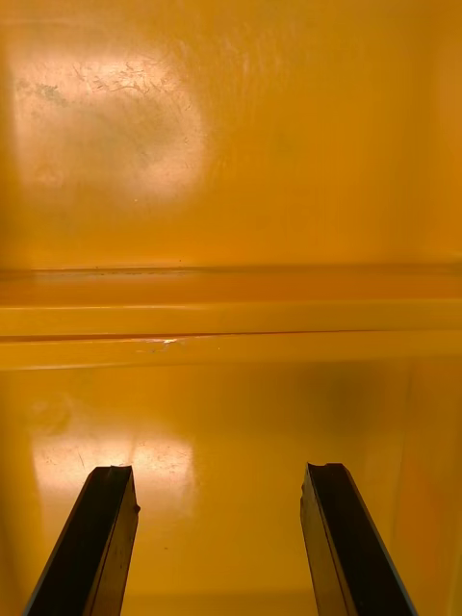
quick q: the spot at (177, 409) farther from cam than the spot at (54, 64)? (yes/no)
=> Yes
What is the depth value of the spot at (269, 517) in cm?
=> About 28.4 cm
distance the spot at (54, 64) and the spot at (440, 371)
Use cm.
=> About 28.4 cm
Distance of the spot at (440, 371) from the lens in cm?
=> About 22.7 cm
